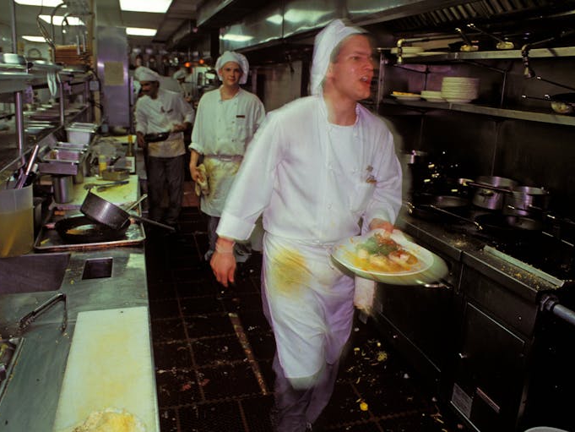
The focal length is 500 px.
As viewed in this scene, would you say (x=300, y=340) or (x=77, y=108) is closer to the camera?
(x=300, y=340)

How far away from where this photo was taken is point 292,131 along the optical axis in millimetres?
2433

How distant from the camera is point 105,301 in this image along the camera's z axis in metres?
2.06

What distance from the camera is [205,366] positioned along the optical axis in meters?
3.28

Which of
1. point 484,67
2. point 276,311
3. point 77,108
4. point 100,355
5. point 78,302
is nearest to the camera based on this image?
point 100,355

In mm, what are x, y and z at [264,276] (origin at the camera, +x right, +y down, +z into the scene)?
(-118, 315, 2611)

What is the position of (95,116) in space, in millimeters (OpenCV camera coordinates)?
(-3263, -1697, 8599)

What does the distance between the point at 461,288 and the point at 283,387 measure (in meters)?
1.14

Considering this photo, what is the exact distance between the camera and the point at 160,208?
6272 millimetres

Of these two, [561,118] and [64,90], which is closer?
[561,118]

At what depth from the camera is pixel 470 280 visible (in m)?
2.73

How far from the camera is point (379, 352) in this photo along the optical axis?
356 cm

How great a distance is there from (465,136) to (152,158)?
12.2ft

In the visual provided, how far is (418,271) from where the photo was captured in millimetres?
2290

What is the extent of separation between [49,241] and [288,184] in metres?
1.38

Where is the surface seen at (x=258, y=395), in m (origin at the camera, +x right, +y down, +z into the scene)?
(-0.17, 1.07, 3.00)

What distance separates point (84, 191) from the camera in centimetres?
409

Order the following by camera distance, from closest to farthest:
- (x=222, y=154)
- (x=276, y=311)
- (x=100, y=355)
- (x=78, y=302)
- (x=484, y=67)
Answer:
1. (x=100, y=355)
2. (x=78, y=302)
3. (x=276, y=311)
4. (x=484, y=67)
5. (x=222, y=154)

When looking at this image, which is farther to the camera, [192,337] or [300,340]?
[192,337]

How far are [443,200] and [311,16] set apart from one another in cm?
234

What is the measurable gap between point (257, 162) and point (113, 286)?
2.85 ft

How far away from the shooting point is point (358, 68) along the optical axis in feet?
7.79

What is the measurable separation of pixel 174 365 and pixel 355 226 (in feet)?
5.17
